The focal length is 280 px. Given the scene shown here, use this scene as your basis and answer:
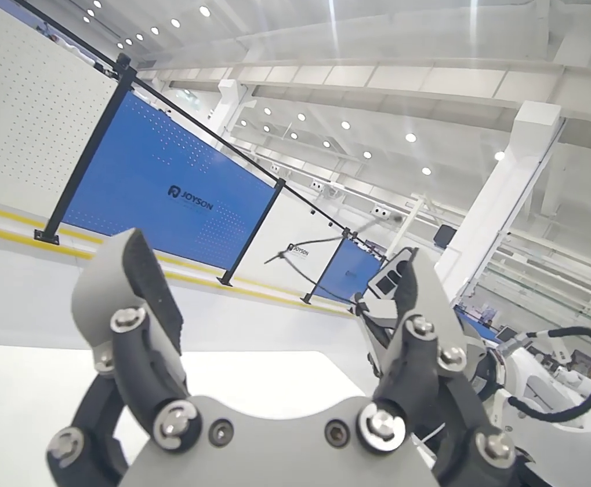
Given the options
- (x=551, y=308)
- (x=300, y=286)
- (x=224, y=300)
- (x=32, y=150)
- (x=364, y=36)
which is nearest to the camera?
(x=32, y=150)

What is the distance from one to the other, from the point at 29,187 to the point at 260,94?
5815mm

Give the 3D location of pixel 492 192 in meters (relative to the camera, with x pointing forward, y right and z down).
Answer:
(3.906, 2.729, -0.708)

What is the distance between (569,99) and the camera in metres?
3.350

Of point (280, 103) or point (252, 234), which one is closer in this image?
point (252, 234)

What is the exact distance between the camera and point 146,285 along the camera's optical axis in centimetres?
9.0

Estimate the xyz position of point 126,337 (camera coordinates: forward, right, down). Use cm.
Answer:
(7.2, -4.6, 2.6)

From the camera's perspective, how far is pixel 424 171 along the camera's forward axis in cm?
605.4

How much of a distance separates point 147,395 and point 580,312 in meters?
7.415

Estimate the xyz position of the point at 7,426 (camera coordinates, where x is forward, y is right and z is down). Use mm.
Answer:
(213, -255, 163)

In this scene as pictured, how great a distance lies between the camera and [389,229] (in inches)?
232.08

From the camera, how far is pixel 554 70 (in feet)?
11.692

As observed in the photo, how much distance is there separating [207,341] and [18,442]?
1640mm

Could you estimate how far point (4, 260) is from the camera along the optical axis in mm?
1236

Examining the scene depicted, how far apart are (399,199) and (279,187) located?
14.080 ft

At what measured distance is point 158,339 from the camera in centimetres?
7.8

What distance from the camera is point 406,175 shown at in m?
6.200

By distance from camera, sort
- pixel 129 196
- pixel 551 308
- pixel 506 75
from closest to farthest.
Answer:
pixel 129 196 → pixel 506 75 → pixel 551 308

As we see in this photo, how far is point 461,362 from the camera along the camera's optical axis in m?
0.082

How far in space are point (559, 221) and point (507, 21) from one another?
3700 millimetres

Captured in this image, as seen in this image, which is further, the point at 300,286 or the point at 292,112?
the point at 292,112

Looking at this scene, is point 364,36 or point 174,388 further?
point 364,36

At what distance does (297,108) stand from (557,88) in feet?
14.513
